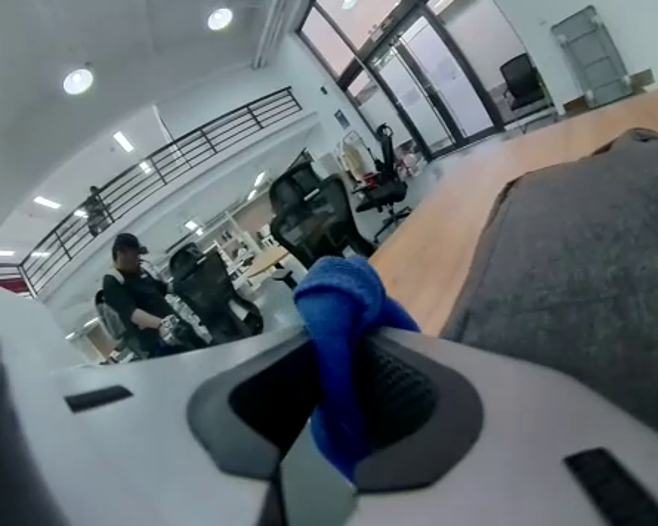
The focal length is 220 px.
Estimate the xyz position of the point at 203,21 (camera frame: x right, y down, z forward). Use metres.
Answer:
(-2.976, -5.219, 2.798)

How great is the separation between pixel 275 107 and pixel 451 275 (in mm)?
6301

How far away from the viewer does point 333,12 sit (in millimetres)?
2838

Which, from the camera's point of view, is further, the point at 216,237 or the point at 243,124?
the point at 216,237

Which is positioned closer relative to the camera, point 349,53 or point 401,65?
point 401,65

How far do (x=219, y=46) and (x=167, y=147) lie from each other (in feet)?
9.770

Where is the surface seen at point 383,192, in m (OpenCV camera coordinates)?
(0.589, -0.739, 2.259)

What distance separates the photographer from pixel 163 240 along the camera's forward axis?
5.532 meters

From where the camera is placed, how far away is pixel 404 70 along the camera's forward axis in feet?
9.998

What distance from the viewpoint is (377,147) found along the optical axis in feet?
15.352

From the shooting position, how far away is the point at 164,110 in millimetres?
3846

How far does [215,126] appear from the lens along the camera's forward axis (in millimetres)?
4322

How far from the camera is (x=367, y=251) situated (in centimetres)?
133.5

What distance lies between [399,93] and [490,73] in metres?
1.809

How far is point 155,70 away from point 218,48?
5.505 feet

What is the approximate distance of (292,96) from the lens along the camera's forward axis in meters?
5.035

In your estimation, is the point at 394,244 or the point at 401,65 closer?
the point at 394,244

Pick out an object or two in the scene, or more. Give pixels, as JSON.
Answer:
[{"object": "cloth", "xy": [337, 303]}, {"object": "backpack", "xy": [630, 259]}]
